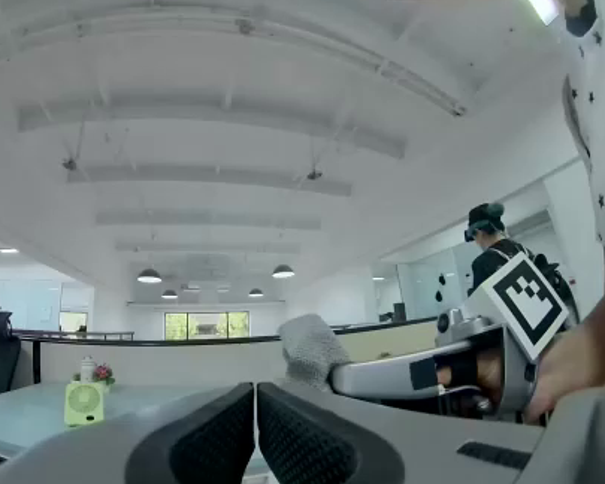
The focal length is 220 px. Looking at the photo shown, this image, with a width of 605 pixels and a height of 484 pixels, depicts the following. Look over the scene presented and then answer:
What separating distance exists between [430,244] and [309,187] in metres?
2.64

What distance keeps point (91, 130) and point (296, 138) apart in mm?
2892

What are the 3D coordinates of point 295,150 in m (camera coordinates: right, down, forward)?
(-0.084, -1.466, 3.562)

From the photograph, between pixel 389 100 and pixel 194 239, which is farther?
pixel 194 239

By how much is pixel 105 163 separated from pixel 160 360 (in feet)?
11.51

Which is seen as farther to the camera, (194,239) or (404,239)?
(194,239)

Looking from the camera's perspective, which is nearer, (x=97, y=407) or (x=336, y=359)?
(x=336, y=359)

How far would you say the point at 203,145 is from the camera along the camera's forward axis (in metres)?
3.11

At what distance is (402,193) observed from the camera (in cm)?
378.2

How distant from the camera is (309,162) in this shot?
3898 mm

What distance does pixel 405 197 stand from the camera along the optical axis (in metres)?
3.71

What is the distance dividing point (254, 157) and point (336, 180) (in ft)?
5.47

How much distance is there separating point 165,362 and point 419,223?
3635mm

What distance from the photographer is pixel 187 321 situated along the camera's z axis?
17.804 feet

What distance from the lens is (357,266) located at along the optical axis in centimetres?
479.9

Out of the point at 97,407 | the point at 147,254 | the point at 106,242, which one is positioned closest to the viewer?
the point at 97,407

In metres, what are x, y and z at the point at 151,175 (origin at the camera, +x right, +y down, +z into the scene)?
(-2.451, -1.206, 3.212)

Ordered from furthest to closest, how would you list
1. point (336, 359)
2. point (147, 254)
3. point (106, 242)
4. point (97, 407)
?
point (147, 254)
point (106, 242)
point (97, 407)
point (336, 359)

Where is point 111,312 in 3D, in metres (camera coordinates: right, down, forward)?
(-4.933, 1.768, 4.336)

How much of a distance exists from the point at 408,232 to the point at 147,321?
21.220 ft

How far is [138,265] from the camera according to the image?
17.683ft

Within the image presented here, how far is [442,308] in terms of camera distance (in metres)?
4.48

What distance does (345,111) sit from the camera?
9.436 feet
